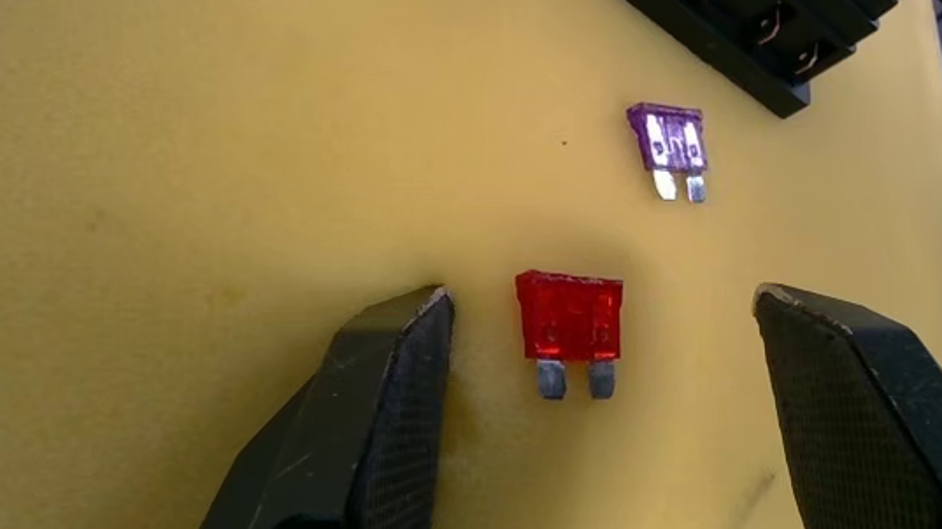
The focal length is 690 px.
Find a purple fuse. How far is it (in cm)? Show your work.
Position in the image: (670, 132)
Opposite edges: (662, 106), (674, 198)
Span in pixels = sqrt((674 - 662)^2 + (198 - 106)^2) = 93 px
Physical span ≈ 1.9 cm
Distance from the camera = focal length * physical span / span in pixels = 690 * 1.9 / 93 = 14.1 cm
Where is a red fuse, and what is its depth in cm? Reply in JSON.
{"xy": [569, 312], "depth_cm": 10.6}
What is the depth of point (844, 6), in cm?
15.1
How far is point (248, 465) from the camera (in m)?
0.060
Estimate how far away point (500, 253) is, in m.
0.106
